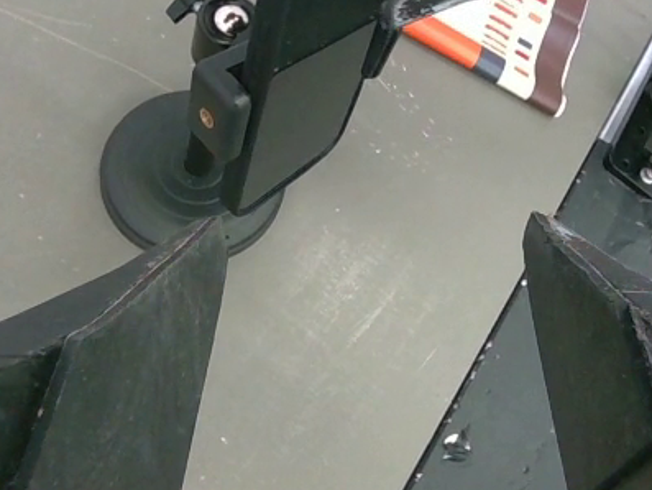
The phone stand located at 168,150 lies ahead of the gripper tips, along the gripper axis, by 17.1 cm.
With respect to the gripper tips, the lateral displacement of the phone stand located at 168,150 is 12.5 cm left.
